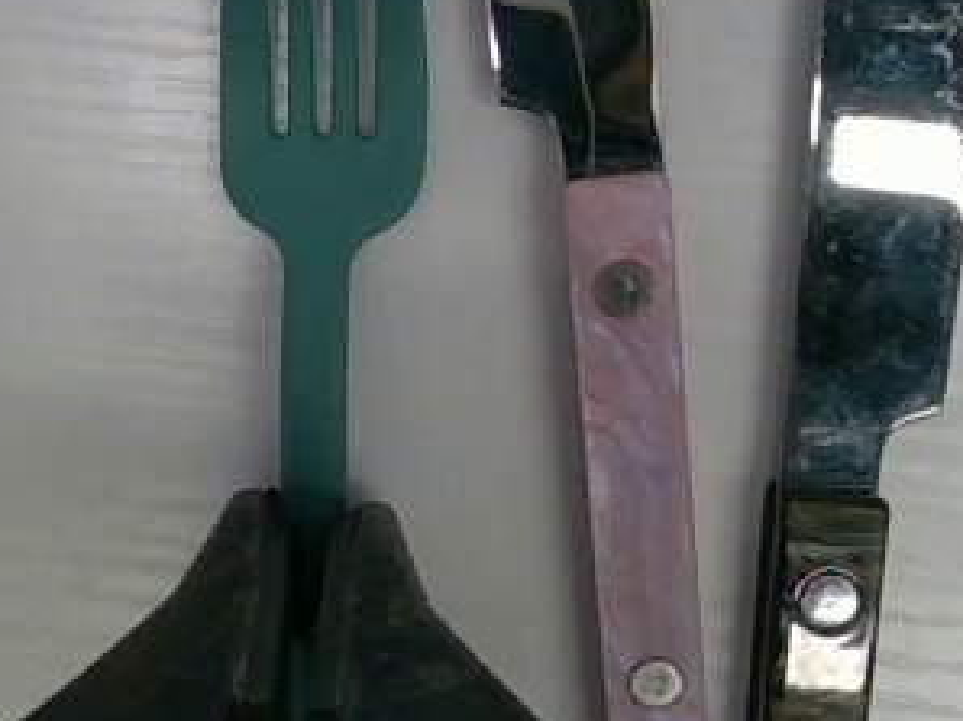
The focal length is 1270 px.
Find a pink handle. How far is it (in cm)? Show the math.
Pixel: (615, 215)
Opposite edges: (586, 470), (686, 462)
Span in the image = sqrt((686 - 586)^2 + (470 - 462)^2) = 100 px
True span: about 1.1 cm
Depth = focal length * true span / span in the image = 1270 * 1.1 / 100 = 14.0 cm
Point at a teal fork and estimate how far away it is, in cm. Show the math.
Pixel: (321, 182)
Opposite edges: (224, 172), (421, 172)
Span in the image = 421 - 224 = 197 px
True span: about 2.2 cm
Depth = focal length * true span / span in the image = 1270 * 2.2 / 197 = 14.2 cm
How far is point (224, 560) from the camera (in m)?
0.12
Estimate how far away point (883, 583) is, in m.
0.14
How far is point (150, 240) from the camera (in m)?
0.15
